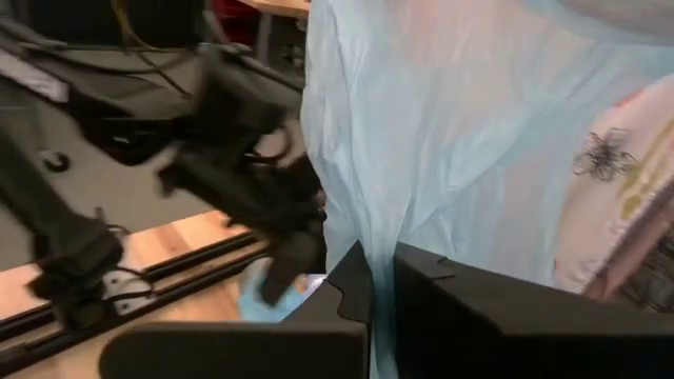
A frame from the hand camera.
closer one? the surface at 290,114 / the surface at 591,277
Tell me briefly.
the surface at 290,114

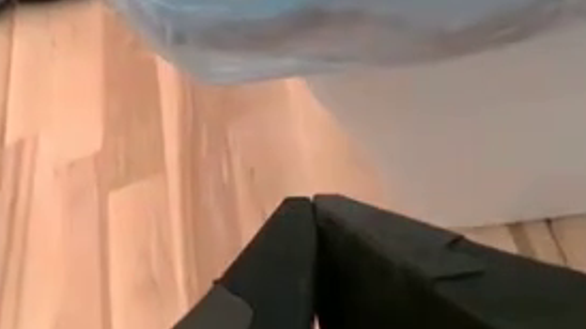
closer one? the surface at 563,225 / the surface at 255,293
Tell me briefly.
the surface at 255,293

